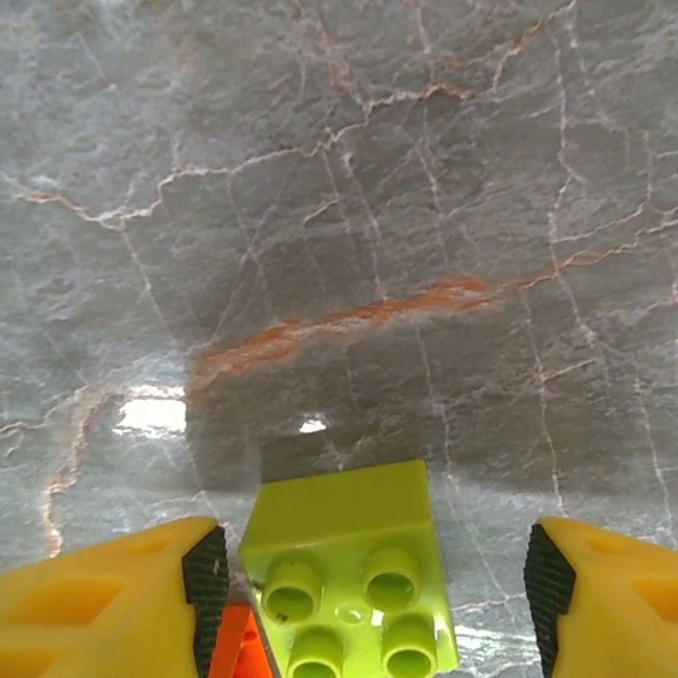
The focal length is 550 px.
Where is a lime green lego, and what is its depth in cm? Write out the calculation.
Location: (338, 550)
Endpoints: (256, 596), (440, 564)
Apparent span = √((440 − 256)² + (596 − 564)²) = 187 px
Actual span ≈ 3.0 cm
Depth = focal length × actual span / apparent span = 550 × 3.0 / 187 = 8.8 cm
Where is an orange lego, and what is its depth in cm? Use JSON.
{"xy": [242, 657], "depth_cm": 11.1}
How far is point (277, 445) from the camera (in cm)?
10.3
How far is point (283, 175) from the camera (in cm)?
8.7
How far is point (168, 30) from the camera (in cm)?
8.0
